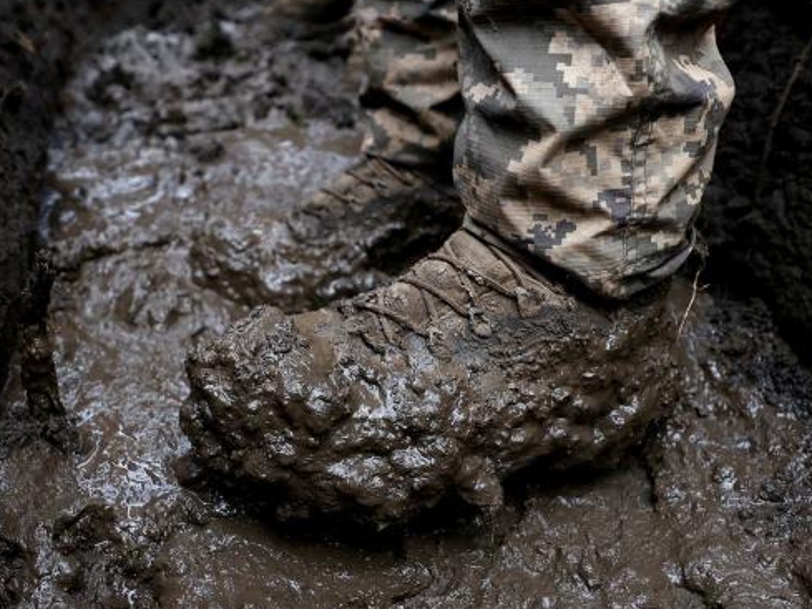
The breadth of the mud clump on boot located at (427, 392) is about 15.1 centimetres.
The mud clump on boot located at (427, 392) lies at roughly 62.9 centimetres from the camera.
